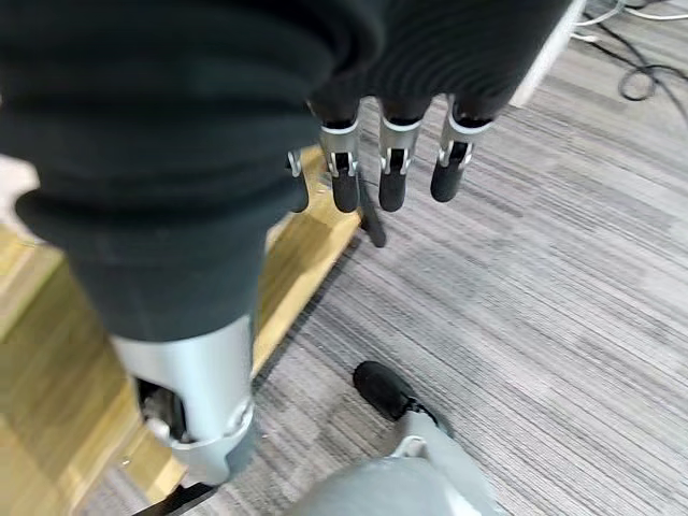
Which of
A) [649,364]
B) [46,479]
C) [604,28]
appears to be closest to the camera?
[46,479]

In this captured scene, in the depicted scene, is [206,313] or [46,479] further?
[46,479]

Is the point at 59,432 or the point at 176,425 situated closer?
the point at 176,425

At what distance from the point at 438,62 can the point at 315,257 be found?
456 millimetres

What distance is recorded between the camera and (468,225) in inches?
22.90

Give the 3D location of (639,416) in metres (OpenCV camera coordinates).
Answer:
(0.436, 0.201, 0.471)

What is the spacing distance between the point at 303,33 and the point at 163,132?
0.073ft

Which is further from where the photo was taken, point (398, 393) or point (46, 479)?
point (398, 393)

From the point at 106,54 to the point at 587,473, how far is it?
2.136 ft

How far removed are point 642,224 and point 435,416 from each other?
1.447ft

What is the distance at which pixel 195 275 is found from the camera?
50 millimetres

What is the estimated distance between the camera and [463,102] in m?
0.082

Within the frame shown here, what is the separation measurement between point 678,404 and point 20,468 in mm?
798

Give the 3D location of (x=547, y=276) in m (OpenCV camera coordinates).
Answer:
(0.347, 0.005, 0.539)

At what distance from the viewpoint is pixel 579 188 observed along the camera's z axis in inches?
21.99

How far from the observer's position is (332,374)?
565mm

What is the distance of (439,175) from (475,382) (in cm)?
44.6

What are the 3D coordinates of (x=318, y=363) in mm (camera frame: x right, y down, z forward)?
(-17, 154, 574)

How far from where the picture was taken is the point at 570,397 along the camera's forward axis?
494 millimetres

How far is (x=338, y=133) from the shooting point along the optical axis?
0.123 metres

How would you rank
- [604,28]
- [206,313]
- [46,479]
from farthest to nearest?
[604,28] → [46,479] → [206,313]

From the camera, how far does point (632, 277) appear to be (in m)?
0.515

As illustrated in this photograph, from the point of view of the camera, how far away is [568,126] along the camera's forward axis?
584 mm
